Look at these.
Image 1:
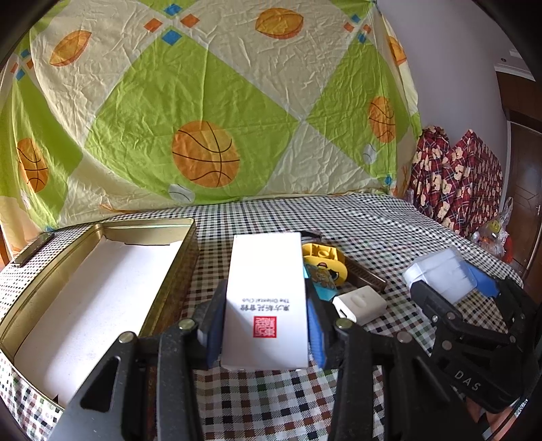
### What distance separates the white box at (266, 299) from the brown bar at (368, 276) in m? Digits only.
0.185

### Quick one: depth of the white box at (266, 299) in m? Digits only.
0.097

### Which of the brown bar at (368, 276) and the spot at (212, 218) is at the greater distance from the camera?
spot at (212, 218)

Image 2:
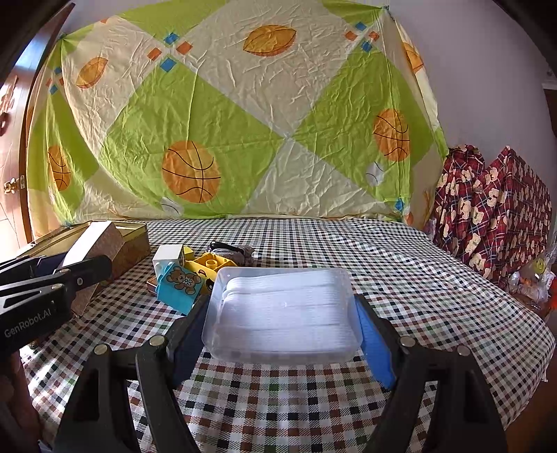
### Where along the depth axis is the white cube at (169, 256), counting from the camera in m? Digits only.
0.213

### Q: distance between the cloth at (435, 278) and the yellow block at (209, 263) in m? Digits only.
0.328

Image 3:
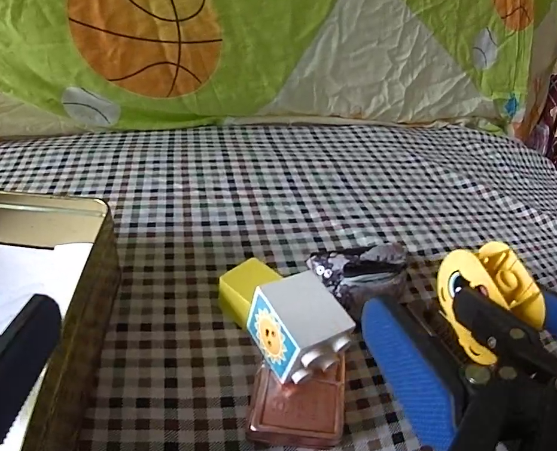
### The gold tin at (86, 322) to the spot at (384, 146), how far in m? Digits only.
0.376

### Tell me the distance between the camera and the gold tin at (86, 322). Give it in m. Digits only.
0.149

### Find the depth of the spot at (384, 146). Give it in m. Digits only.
0.423

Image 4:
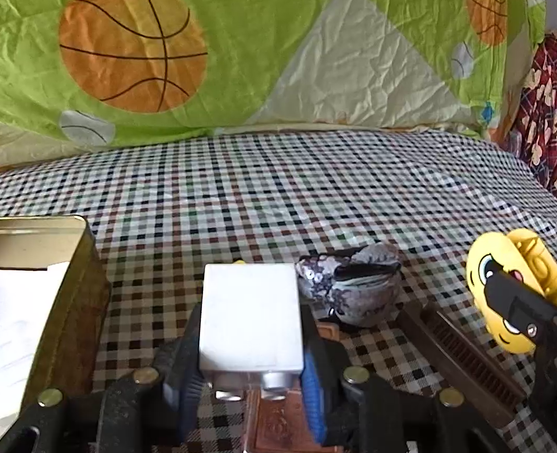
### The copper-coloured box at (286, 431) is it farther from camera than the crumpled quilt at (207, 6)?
No.

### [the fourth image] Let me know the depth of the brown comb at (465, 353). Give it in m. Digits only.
0.149

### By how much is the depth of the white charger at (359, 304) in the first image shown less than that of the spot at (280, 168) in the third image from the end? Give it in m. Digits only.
0.321

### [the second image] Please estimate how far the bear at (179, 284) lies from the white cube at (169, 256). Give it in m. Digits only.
0.046

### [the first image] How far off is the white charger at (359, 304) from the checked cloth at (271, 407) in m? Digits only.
0.124

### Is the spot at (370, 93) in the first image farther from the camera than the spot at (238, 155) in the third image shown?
Yes.

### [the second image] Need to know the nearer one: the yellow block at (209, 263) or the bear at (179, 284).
bear

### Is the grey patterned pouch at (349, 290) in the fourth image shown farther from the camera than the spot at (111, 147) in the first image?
No.

